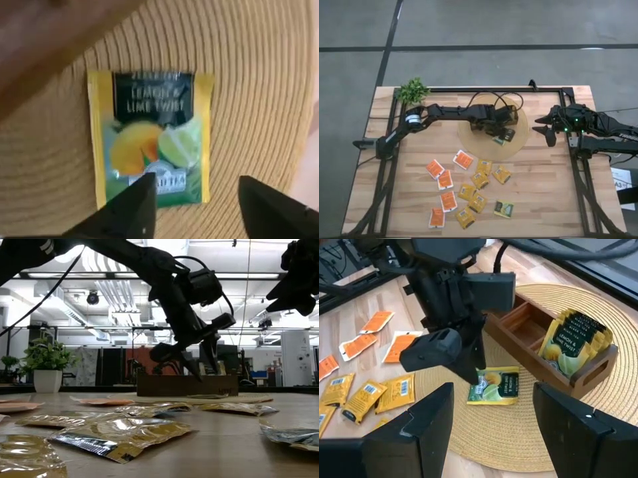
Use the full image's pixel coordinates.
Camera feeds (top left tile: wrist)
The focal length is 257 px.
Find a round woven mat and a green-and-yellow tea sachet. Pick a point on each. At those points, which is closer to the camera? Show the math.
Round woven mat: at (263, 67), depth ≈ 16.2 cm
Green-and-yellow tea sachet: at (152, 138), depth ≈ 13.9 cm
Comparison: 13.9 < 16.2
Answer: green-and-yellow tea sachet
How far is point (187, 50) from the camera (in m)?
0.142
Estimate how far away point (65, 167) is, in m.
0.127
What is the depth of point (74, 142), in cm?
12.6
